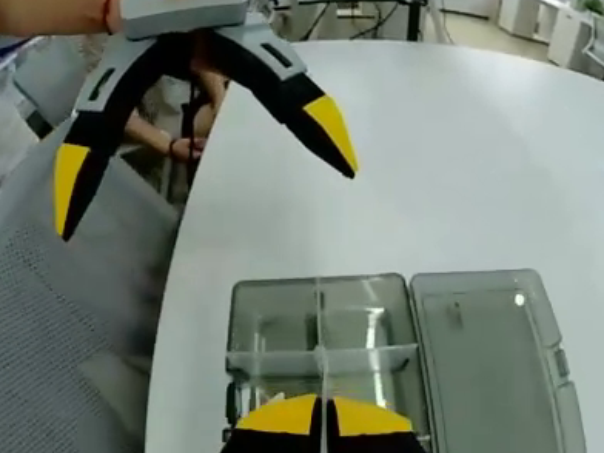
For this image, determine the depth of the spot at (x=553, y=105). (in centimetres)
45.0 centimetres

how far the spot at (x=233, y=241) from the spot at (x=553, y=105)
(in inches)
24.0 inches

